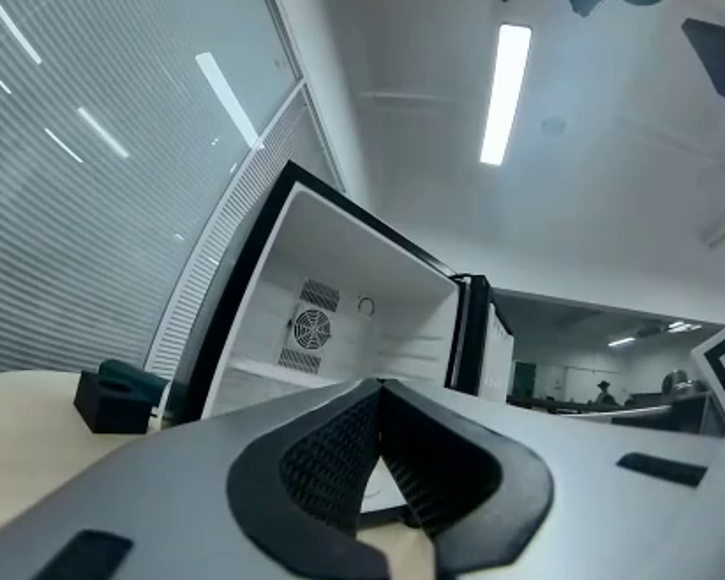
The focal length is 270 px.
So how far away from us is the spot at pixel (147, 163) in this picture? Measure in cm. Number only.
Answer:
69.3
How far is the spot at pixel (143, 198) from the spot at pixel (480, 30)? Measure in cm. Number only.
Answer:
240.0
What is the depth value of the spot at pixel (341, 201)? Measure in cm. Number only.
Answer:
36.8
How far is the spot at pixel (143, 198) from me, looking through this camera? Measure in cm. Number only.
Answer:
72.4
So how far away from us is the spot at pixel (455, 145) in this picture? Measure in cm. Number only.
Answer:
227.4
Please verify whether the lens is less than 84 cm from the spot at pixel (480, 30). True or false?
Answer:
false
